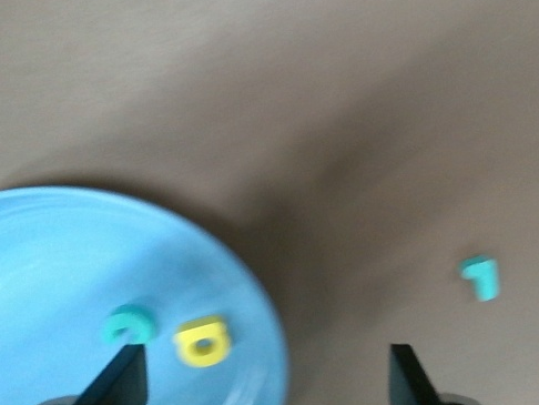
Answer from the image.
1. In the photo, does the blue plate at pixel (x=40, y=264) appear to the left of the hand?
Yes.
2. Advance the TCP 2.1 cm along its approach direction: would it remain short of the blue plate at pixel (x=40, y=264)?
Yes.
